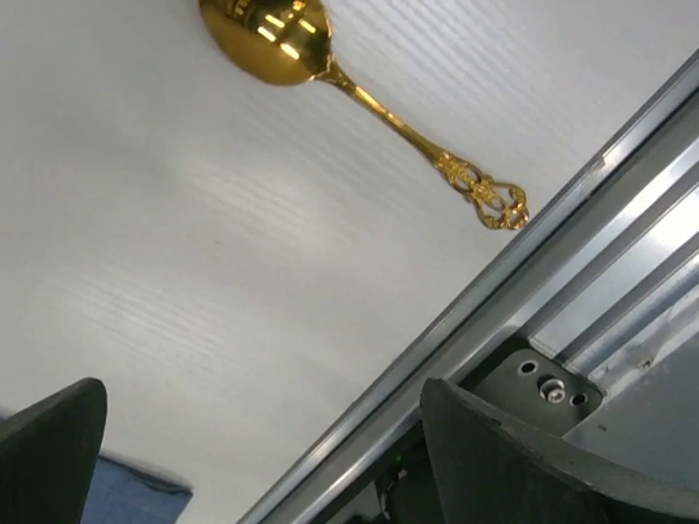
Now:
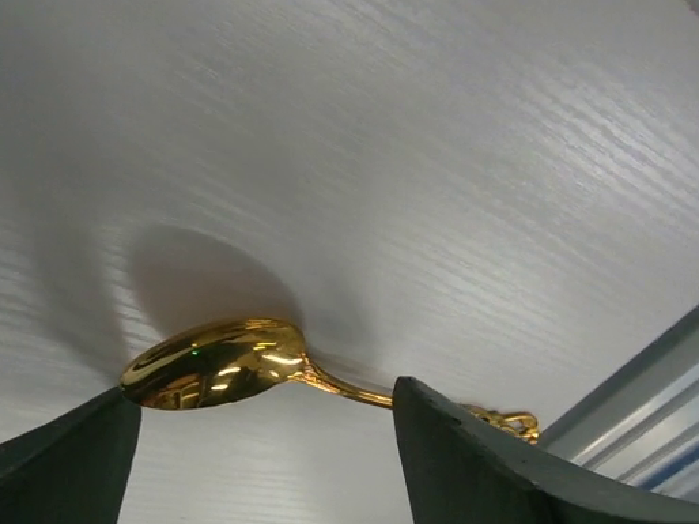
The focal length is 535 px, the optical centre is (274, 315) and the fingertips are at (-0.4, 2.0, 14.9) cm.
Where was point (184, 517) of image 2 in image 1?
[219, 241]
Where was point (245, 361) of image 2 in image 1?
[286, 18]
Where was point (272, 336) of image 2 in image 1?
out of view
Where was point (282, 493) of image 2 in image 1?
[302, 236]
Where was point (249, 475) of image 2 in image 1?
[277, 201]
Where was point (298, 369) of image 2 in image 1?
[327, 65]
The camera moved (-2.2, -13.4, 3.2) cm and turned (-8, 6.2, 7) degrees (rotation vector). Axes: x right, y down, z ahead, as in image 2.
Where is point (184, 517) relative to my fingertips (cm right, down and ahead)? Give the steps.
In image 1: (219, 241)
Lens distortion: small
With the camera's turn undone = (219, 241) rotated by (8, -6.2, -7) degrees = (143, 172)
Parallax in y = 172 - 517 = -345 px
Pixels from centre = 172 - 315 = -143 px
Depth = (focal length × move down - pixels from centre × move ahead) / parallax = (535 × (-13.4) - (-143) × 3.2) / (-345) = (-7169 - (-457.6)) / (-345) = -6711.4 / (-345) = 19.5 cm
Right of the camera = (x - centre x) × depth / focal length = (184 - 274) × 19.5 / 535 = -3.3 cm
Down from the camera = (y - centre y) × depth / focal length = (517 - 315) × 19.5 / 535 = 7.4 cm
From the fingertips = (right, down, depth) - fingertips = (-3.3, 7.4, 19.5) - (-0.4, 2.0, 14.9) = (-2.9, 5.4, 4.6) cm
Would closing now pinch that exact spot? no
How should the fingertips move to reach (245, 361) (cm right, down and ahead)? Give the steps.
In image 1: (286, 18)
Lens distortion: small
With the camera's turn undone = (286, 18) rotated by (8, -6.2, -7) degrees = (181, -87)
Parallax in y = -87 - 361 = -448 px
Pixels from centre = -87 - 315 = -402 px
Depth = (focal length × move down - pixels from centre × move ahead) / parallax = (535 × (-13.4) - (-402) × 3.2) / (-448) = (-7169 - (-1286.4)) / (-448) = -5882.6 / (-448) = 13.1 cm
Right of the camera = (x - centre x) × depth / focal length = (245 - 274) × 13.1 / 535 = -0.7 cm
Down from the camera = (y - centre y) × depth / focal length = (361 - 315) × 13.1 / 535 = 1.1 cm
From the fingertips = (right, down, depth) - fingertips = (-0.7, 1.1, 13.1) - (-0.4, 2.0, 14.9) = (-0.3, -0.9, -1.8) cm
Would closing now pinch that exact spot? no
